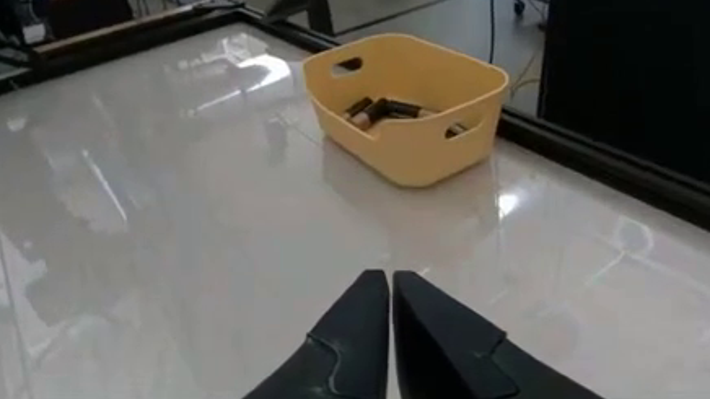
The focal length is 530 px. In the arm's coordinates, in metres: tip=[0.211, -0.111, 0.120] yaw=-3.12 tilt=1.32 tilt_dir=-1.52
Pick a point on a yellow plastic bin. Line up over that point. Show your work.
Yellow plastic bin: pixel (414, 70)
Going straight down, the gripper lands: below the picture
Gap right in the picture ≈ 0.045 m
Gap up in the picture ≈ 0.366 m
Picture right, in the arm's axes = (cos(yaw), sin(yaw)) = (cos(-3.12), sin(-3.12)) = (-1.000, -0.022)
Picture up, in the arm's axes = (-sin(yaw), cos(yaw)) = (0.022, -1.000)
Move = gap right × picture right + gap up × picture up = 0.045 × (-1.000, -0.022) + 0.366 × (0.022, -1.000) = (-0.037, -0.367) m
Target = tip + move = (0.211, -0.111) + (-0.037, -0.367) = (0.174, -0.478) m
Distance to move = √((-0.037)² + (-0.367)²) = 0.369 m
Already lined up (within 0.02 m)? 0.369 ≥ 0.02, so no
